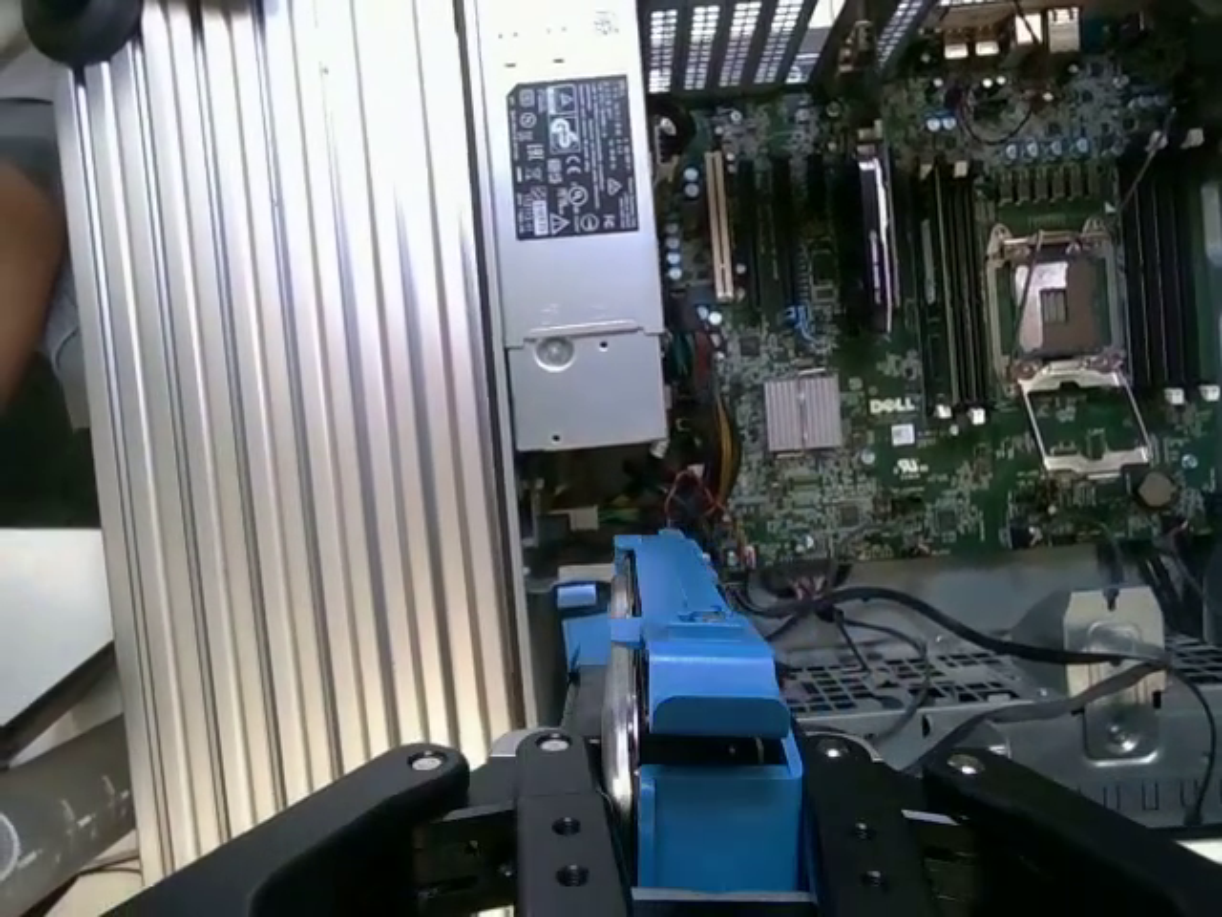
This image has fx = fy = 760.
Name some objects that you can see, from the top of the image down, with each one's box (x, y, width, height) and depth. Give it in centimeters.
1. ribbed silver metal case: [57, 0, 474, 879], 49.7 cm
2. ribbed silver metal case: [466, 0, 200, 451], 31.2 cm
3. green computer motherboard: [663, 59, 555, 506], 45.6 cm
4. gray cylinder: [0, 718, 134, 199], 48.8 cm

